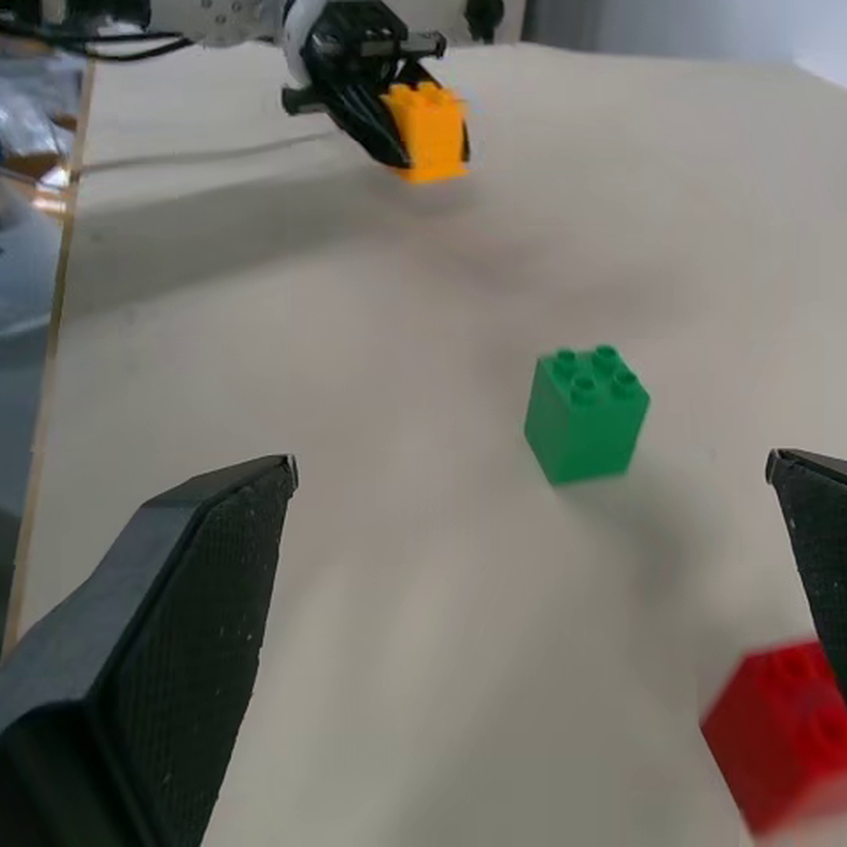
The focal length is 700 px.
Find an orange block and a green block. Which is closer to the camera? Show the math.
Orange block: at (429, 110), depth: about 37.8 cm
Green block: at (590, 404), depth: about 24.1 cm
Comparison: 24.1 < 37.8
Closer: green block
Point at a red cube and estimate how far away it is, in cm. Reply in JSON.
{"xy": [782, 736], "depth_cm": 15.8}
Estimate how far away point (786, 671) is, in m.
0.167
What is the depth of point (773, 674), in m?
0.167
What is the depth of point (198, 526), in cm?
7.1
